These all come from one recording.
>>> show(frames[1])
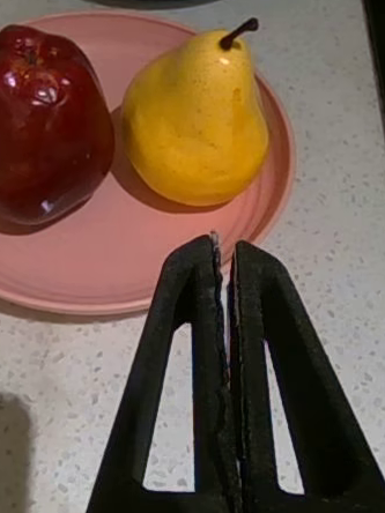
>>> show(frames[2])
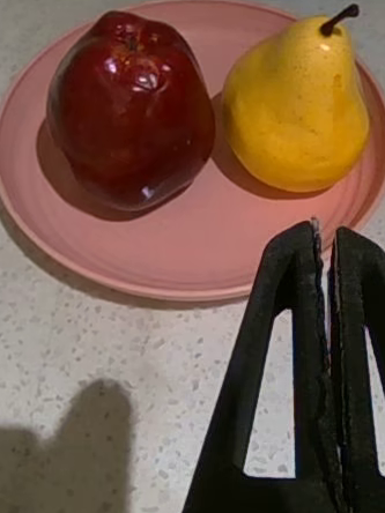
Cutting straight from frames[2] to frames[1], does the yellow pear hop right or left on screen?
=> left
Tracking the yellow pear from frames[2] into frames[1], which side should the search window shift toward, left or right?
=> left
